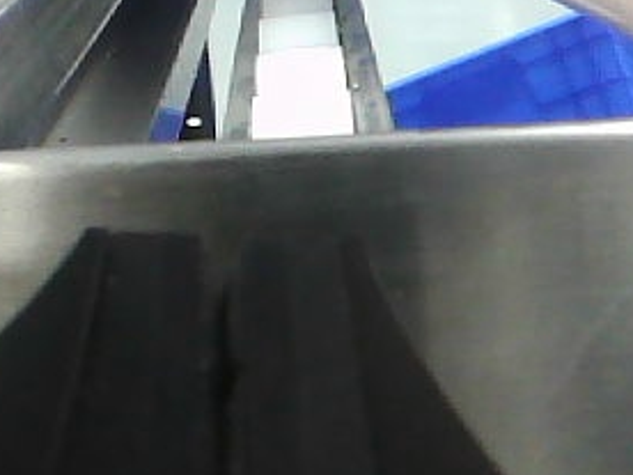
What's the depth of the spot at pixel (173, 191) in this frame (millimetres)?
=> 146
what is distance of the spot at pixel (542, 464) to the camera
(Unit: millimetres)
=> 166
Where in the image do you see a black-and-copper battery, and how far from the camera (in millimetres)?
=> not visible
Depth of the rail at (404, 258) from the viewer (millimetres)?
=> 154
